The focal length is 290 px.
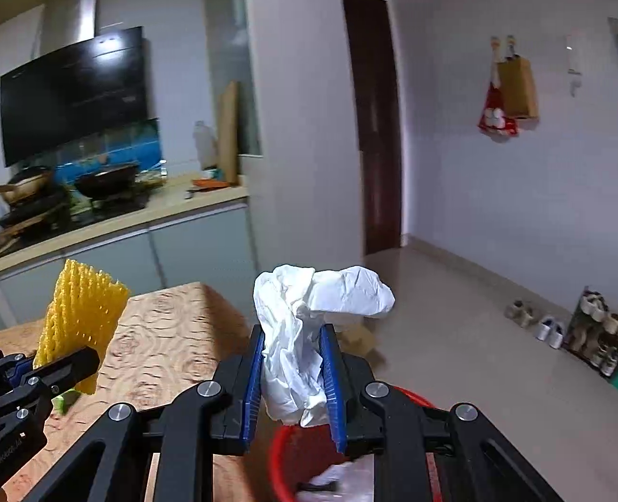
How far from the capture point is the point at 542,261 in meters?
1.295

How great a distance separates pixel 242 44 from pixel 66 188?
3.784 feet

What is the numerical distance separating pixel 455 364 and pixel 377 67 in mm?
1928

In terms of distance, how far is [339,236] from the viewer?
97.8cm

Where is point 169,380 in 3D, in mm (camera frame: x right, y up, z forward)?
(-194, -181, 350)

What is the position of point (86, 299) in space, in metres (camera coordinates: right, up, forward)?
(-0.127, -0.026, 0.131)

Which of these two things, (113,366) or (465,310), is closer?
(113,366)

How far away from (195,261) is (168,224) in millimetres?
173

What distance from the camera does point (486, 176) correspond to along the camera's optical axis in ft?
5.011

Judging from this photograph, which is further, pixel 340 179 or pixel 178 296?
pixel 340 179

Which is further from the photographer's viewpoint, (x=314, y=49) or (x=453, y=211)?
(x=453, y=211)

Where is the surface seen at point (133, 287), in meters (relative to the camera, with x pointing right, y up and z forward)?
(-0.653, -0.131, 0.954)

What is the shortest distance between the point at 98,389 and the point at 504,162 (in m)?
1.941

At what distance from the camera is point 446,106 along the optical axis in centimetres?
161.7

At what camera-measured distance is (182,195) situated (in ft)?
3.582

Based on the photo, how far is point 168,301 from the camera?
1.805 ft

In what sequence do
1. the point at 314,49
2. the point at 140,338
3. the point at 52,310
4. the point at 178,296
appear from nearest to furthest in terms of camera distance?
the point at 52,310, the point at 140,338, the point at 178,296, the point at 314,49

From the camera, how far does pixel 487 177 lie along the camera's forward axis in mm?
1525

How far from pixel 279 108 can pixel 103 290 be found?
74.0cm

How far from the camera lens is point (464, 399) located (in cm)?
94.8

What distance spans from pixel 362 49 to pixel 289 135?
1.471 metres

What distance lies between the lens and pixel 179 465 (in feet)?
0.149

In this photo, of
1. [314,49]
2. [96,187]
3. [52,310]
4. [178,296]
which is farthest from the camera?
[96,187]
